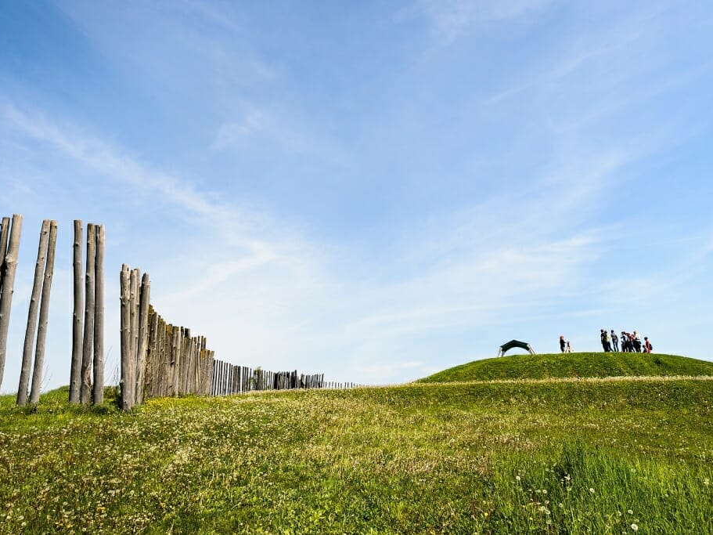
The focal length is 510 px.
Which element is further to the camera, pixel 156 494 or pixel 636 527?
pixel 156 494

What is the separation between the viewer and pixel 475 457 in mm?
11906

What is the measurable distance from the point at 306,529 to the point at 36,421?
8873 mm

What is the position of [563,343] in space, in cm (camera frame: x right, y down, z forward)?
(2194, 805, 5324)

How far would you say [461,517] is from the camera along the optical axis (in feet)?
26.9

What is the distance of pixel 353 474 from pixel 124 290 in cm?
1035

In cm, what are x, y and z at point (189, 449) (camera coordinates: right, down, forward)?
(-379, 412, 1153)

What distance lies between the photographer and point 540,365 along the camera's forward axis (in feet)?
130

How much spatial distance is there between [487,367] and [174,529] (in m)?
35.9

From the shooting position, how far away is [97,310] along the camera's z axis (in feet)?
51.7

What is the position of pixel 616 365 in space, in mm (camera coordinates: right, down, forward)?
(19911, 7512, 38513)

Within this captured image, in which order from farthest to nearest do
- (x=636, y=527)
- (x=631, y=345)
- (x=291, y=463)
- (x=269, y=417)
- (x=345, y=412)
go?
(x=631, y=345), (x=345, y=412), (x=269, y=417), (x=291, y=463), (x=636, y=527)

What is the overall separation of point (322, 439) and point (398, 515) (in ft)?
17.5

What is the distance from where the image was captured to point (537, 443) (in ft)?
45.5

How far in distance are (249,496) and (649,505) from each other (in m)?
6.74

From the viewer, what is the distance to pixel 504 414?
2042 cm

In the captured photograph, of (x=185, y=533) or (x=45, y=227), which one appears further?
(x=45, y=227)

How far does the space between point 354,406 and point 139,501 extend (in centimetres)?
1294

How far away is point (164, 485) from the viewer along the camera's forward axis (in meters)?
9.44

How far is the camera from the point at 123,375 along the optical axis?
15.5m

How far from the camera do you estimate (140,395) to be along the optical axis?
16877 millimetres

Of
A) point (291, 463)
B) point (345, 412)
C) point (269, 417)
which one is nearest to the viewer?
point (291, 463)

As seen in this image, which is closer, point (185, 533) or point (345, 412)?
point (185, 533)
